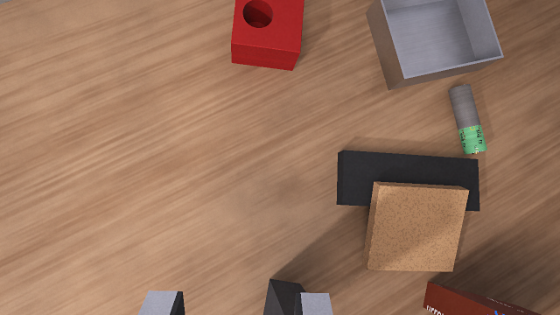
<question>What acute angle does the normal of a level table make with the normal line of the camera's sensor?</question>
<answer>10 degrees</answer>
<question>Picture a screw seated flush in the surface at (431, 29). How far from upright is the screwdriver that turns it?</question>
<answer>0 degrees</answer>
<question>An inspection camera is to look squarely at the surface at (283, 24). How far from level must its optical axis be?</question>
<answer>90 degrees</answer>
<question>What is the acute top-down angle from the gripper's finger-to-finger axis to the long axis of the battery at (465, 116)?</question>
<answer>77 degrees</answer>
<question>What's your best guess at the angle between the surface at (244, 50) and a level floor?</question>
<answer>90 degrees</answer>
